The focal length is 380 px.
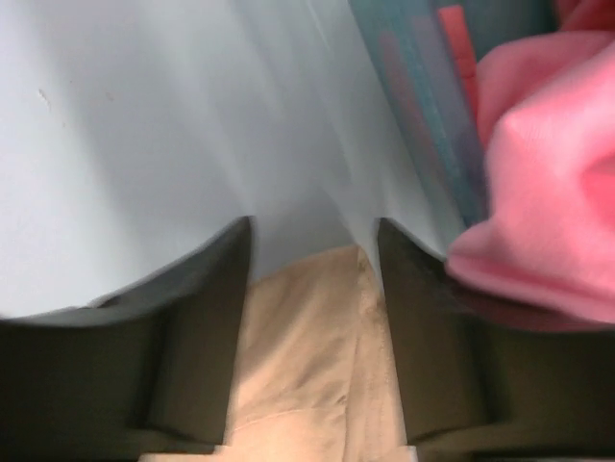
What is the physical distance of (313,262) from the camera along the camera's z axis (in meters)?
0.164

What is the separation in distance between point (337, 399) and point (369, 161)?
0.112 metres

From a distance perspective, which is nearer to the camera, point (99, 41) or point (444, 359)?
point (444, 359)

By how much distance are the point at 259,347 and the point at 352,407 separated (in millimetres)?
58

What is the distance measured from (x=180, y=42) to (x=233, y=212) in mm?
65

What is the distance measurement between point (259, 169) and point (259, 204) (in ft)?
0.046

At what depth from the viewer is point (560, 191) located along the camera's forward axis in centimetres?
8.3

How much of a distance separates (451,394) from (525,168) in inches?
2.09

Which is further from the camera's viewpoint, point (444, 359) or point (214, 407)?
point (214, 407)

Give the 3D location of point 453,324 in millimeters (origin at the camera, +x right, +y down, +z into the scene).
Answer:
(26, 17, 69)

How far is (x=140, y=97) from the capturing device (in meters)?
0.136

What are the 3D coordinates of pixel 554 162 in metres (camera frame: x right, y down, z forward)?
(0.055, -0.016, 0.084)

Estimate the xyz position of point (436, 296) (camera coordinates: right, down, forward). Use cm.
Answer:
(2.7, 1.4, 8.1)

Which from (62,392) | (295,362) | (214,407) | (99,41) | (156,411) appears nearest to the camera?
(62,392)

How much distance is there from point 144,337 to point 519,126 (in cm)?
9.1

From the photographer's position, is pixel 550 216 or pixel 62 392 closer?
pixel 62 392

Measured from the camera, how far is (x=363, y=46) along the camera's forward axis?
0.507 feet

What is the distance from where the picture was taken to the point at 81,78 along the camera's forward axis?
0.425 ft

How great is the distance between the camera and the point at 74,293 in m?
0.139

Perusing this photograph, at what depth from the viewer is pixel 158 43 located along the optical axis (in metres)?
0.134

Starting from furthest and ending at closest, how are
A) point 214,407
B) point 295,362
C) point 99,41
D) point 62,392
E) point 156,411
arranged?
point 295,362 → point 99,41 → point 214,407 → point 156,411 → point 62,392

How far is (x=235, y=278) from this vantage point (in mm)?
113

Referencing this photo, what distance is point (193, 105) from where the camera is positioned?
0.141 m
